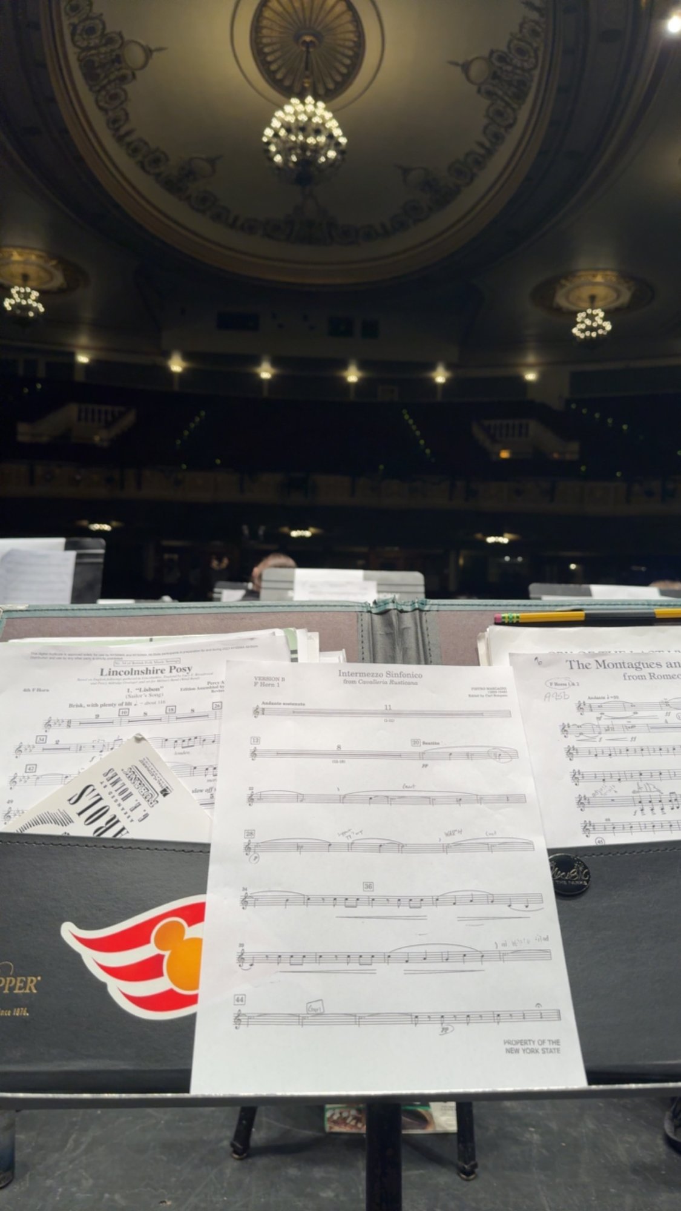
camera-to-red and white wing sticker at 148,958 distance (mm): 523
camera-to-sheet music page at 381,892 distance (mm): 541
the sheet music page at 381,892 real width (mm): 212
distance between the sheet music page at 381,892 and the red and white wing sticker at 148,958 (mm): 146
